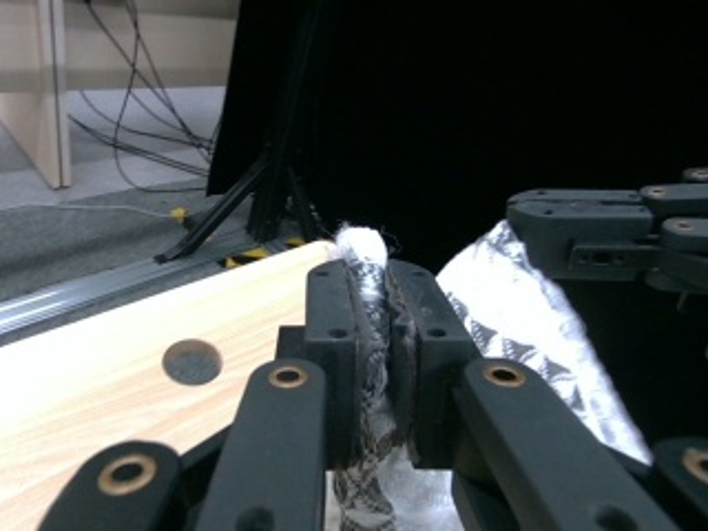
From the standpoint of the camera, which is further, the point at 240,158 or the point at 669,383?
the point at 240,158

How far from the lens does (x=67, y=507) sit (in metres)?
0.048

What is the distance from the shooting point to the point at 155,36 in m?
1.385

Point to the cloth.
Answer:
(372, 332)

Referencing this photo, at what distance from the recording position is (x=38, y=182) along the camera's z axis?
4.747 ft

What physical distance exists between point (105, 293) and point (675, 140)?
125.5cm

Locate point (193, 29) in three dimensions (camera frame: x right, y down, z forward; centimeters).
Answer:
(-49.6, -72.7, 144.9)

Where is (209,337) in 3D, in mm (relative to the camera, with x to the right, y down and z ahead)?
(-131, 65, 425)

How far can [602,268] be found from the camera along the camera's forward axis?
0.514ft

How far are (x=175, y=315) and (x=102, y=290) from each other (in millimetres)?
908

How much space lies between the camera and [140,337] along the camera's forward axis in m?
0.402

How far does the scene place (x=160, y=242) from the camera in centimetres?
142.7

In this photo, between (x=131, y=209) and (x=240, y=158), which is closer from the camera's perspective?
(x=240, y=158)

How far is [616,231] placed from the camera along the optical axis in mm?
153

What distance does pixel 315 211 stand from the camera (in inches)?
56.53

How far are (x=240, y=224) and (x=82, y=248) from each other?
485 mm

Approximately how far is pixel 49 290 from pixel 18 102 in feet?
2.384

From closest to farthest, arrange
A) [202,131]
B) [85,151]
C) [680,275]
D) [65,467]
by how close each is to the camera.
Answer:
[680,275]
[65,467]
[85,151]
[202,131]
